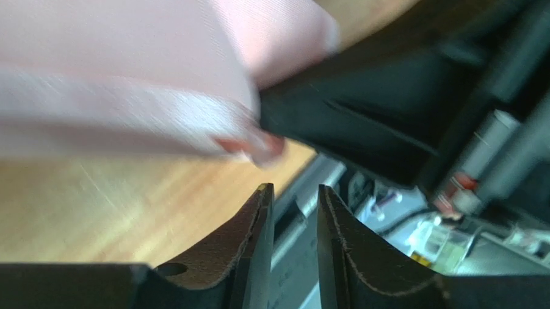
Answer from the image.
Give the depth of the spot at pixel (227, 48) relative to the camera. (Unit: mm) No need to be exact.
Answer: 152 mm
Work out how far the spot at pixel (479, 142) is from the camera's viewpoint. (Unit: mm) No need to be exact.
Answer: 141 mm
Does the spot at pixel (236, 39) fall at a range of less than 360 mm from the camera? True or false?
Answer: True
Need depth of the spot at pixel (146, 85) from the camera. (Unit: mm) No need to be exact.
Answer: 128 mm
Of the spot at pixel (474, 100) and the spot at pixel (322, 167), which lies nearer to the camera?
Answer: The spot at pixel (474, 100)
